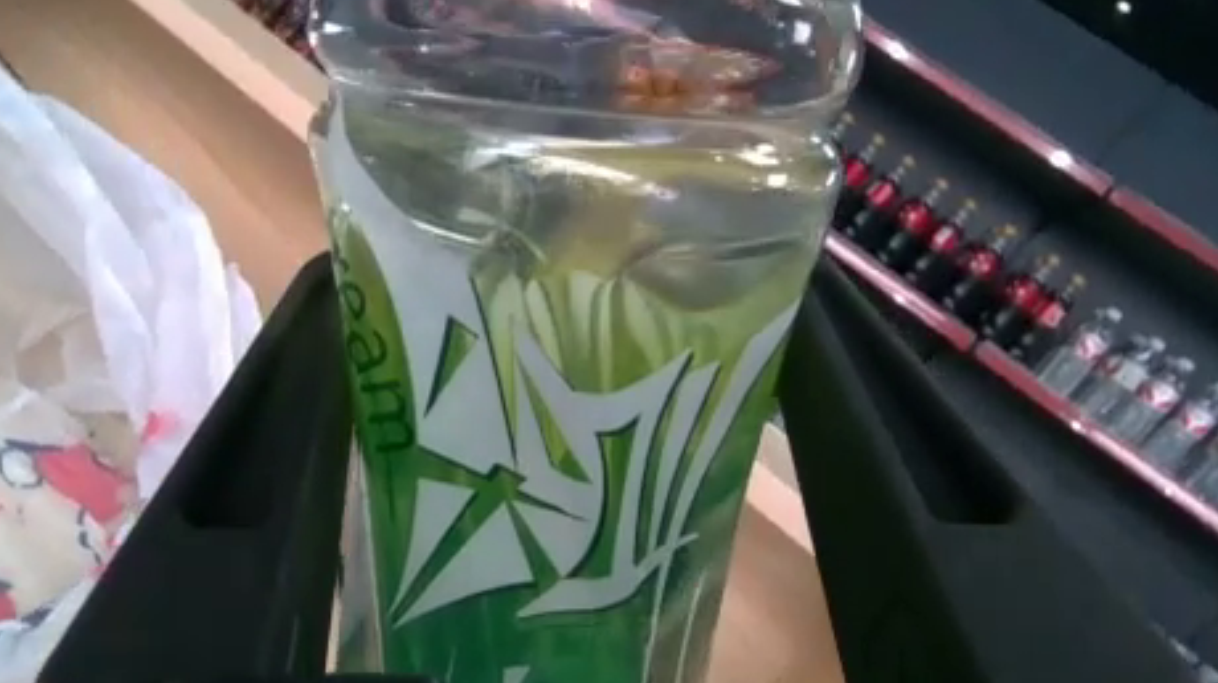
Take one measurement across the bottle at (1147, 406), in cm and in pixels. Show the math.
True size: about 20.9 cm
Edge pixels: (1115, 434), (1193, 366)
Size in pixels = sqrt((1193 - 1115)^2 + (434 - 366)^2) = 103 px
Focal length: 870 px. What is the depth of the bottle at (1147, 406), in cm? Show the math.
Distance from the camera = focal length * true size / size in pixels = 870 * 20.9 / 103 = 176.5 cm
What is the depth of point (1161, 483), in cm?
171.3
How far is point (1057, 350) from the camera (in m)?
1.79
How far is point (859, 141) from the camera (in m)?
1.94
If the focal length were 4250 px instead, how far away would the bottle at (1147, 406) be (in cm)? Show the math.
Distance from the camera = focal length * true size / size in pixels = 4250 * 20.9 / 103 = 862.4 cm
